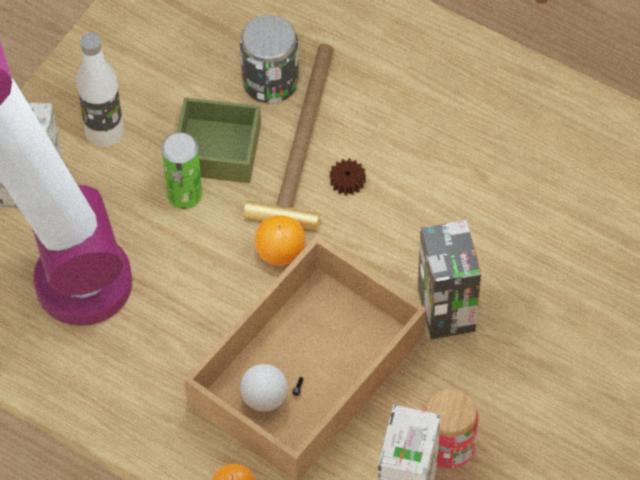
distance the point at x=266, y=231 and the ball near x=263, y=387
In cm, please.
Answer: roughly 26 cm
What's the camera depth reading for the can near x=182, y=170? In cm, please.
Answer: The depth is 336 cm.
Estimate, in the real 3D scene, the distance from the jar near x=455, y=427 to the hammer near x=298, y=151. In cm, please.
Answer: Estimated: 56 cm.
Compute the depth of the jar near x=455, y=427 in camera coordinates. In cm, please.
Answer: Close to 313 cm.
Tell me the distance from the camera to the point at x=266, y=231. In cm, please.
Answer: 336 cm or so.
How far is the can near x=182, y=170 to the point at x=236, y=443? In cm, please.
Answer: Just about 41 cm.
